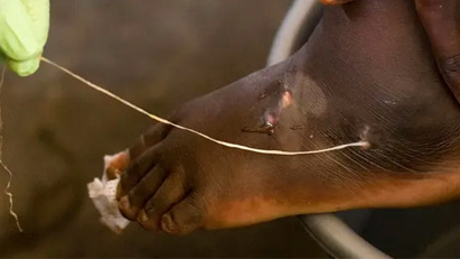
A string stretched from the white gauze pad at (108, 200) to the thin white worm at (195, 131) would measure 8.0 cm.
